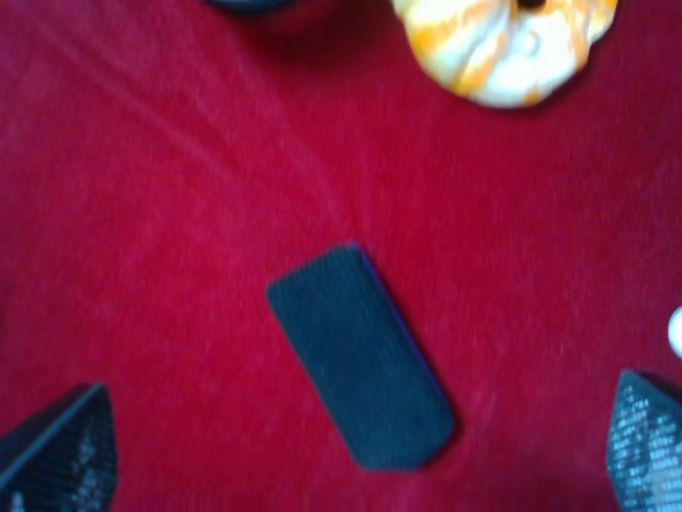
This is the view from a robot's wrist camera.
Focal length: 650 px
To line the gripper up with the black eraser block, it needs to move 1 cm right.
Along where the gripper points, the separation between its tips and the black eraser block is 18 cm.
